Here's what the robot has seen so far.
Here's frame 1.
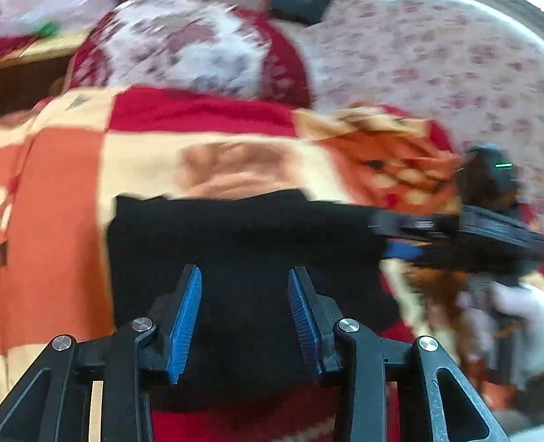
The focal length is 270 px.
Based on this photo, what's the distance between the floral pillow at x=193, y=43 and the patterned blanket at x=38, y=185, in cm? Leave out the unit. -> 39.8
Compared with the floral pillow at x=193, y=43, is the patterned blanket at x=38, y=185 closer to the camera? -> yes
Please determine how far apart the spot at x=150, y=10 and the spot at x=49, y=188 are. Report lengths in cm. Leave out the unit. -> 50.7
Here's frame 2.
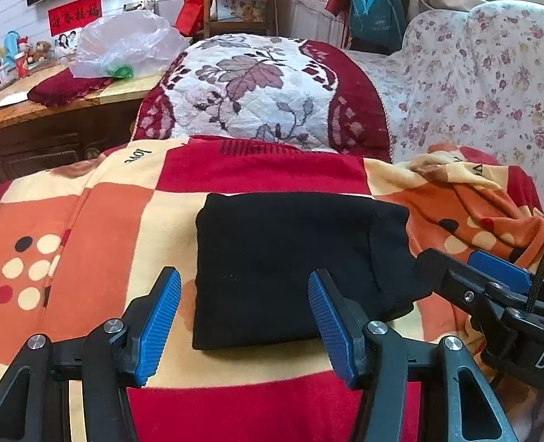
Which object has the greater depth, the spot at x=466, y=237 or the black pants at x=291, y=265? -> spot at x=466, y=237
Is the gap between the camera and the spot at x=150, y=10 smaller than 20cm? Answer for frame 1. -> no
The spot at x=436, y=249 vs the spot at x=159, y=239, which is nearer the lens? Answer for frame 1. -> spot at x=159, y=239
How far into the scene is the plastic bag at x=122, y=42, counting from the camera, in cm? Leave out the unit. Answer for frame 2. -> 58.4
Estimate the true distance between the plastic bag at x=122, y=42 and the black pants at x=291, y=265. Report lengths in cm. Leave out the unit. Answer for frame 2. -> 79.3
